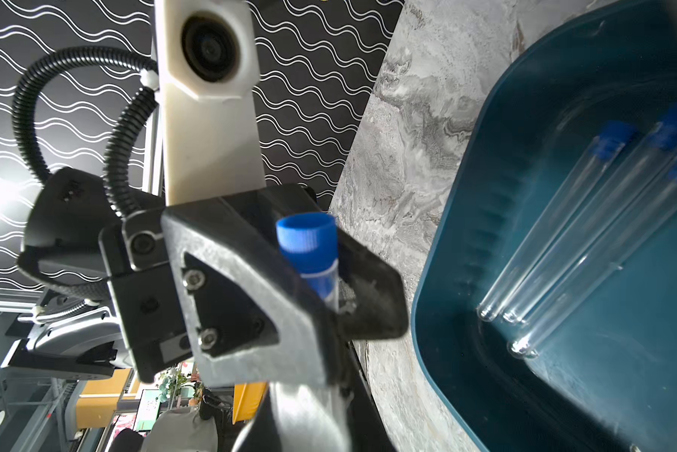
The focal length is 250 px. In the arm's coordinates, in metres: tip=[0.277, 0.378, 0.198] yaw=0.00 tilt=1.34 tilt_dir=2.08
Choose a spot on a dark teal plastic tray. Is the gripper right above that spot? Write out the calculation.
Dark teal plastic tray: at (603, 394)
Spot straight below the gripper: (585, 377)
Gap right in the picture ~ 0.005 m
Gap up in the picture ~ -0.009 m
Picture right, in the arm's axes = (cos(yaw), sin(yaw)) = (cos(0.00), sin(0.00)) = (1.000, 0.000)
Picture up, in the arm's axes = (-sin(yaw), cos(yaw)) = (0.000, 1.000)
Move = gap right * picture right + gap up * picture up = 0.005 * (1.000, 0.000) + (-0.009) * (0.000, 1.000) = (0.005, -0.009) m
New position = tip + move = (0.277, 0.378) + (0.005, -0.009) = (0.282, 0.369) m
Length of the move = sqrt(0.005**2 + (-0.009)**2) = 0.010 m
Lined up (within 0.02 m)? 0.010 < 0.02, so yes
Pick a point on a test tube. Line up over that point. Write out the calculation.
Test tube: at (615, 135)
Spot straight below the gripper: (585, 377)
Gap right in the picture ~ 0.077 m
Gap up in the picture ~ 0.121 m
Picture right, in the arm's axes = (cos(yaw), sin(yaw)) = (cos(0.00), sin(0.00)) = (1.000, 0.000)
Picture up, in the arm's axes = (-sin(yaw), cos(yaw)) = (0.000, 1.000)
Move = gap right * picture right + gap up * picture up = 0.077 * (1.000, 0.000) + 0.121 * (0.000, 1.000) = (0.077, 0.121) m
New position = tip + move = (0.277, 0.378) + (0.077, 0.121) = (0.354, 0.499) m
Length of the move = sqrt(0.077**2 + 0.121**2) = 0.143 m
Lined up before moving (within 0.02 m)? 0.143 >= 0.02, so no
